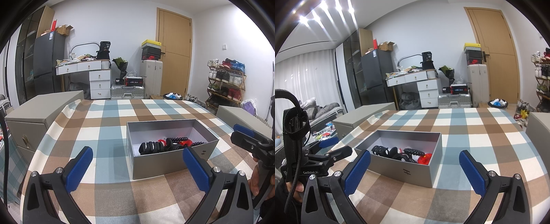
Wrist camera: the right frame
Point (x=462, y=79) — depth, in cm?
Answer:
148.5
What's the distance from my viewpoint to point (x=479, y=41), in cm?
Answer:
132.4
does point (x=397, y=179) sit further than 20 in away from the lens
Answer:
No.
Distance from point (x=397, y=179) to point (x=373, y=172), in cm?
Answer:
7.0
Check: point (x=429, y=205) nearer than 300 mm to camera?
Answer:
Yes.
